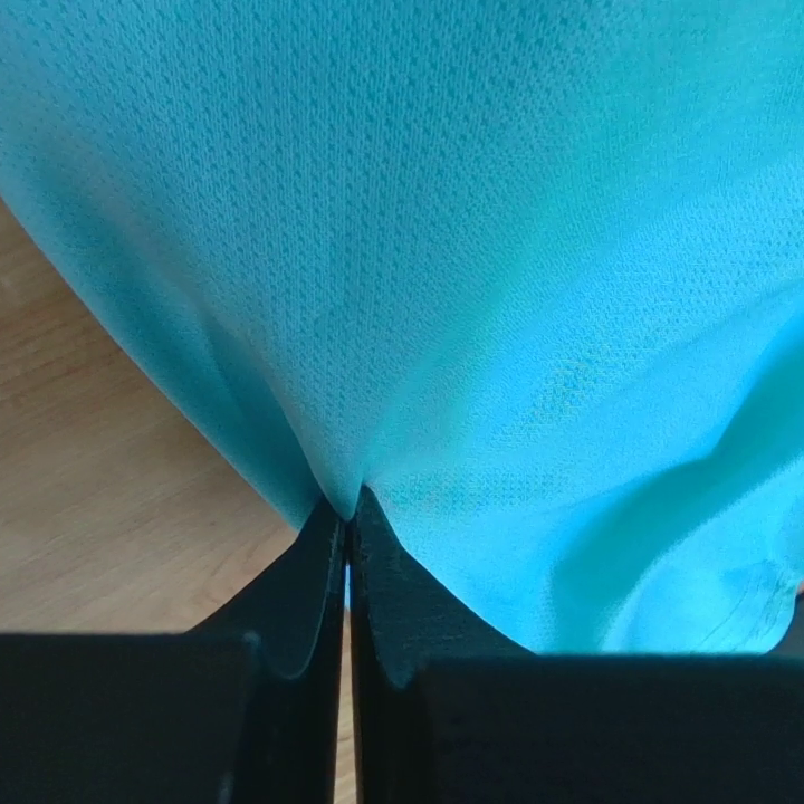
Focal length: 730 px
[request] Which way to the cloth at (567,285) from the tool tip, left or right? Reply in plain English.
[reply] I'm going with right.
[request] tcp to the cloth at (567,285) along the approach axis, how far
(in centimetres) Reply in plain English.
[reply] Close to 2.8 cm.
